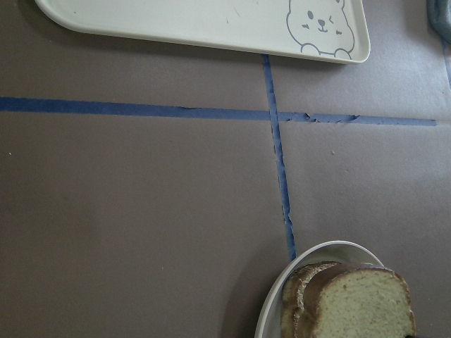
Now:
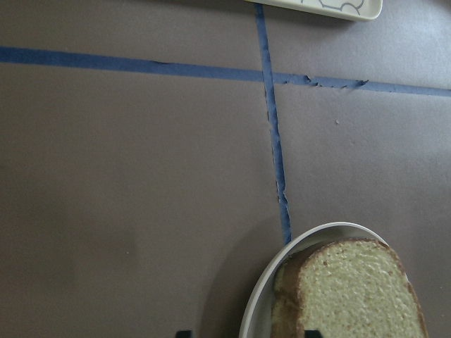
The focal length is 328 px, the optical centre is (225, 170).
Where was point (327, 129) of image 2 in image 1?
[324, 159]
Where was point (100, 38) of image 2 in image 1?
[139, 90]
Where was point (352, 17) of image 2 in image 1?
[344, 62]
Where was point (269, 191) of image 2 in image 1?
[276, 214]
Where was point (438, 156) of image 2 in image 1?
[423, 180]
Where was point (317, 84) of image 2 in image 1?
[315, 120]
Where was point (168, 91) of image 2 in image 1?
[193, 132]
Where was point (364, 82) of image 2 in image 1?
[356, 117]
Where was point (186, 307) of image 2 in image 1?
[209, 314]
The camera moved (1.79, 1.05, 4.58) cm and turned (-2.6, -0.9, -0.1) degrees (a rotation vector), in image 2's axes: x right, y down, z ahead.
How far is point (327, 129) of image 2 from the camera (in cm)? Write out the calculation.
Same point in image 1: (324, 159)
Lens distortion: small
Corrected for the turn = (324, 159) rotated by (2.6, 0.9, 0.1) degrees = (330, 144)
Parallax in y = 144 − 129 = 15 px
Pixels from centre = 144 − 170 = -26 px
Depth = (focal length × move down − pixels from centre × move ahead) ÷ parallax = (328 × 1.05 − (-26) × 4.58) ÷ 15 = (344.4 − (-119.08)) ÷ 15 = 463.48 ÷ 15 = 30.9 cm
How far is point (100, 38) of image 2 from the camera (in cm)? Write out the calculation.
Same point in image 1: (139, 90)
Lens distortion: small
Corrected for the turn = (139, 90) rotated by (2.6, 0.9, 0.1) degrees = (144, 74)
Parallax in x = 144 − 100 = 44 px
Pixels from centre = 144 − 225 = -81 px
Depth = (focal length × move right − pixels from centre × move ahead) ÷ parallax = (328 × 1.79 − (-81) × 4.58) ÷ 44 = (587.12 − (-370.98)) ÷ 44 = 958.1 ÷ 44 = 21.8 cm
